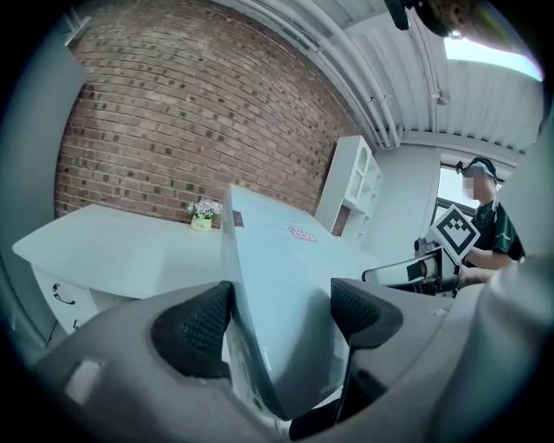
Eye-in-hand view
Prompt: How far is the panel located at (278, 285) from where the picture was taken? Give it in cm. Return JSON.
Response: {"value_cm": 8.6}

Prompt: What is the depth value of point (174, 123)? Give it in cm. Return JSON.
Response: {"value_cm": 53.0}

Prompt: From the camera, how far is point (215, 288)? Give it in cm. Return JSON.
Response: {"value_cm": 6.7}

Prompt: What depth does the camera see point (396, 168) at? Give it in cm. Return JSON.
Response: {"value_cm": 156.1}

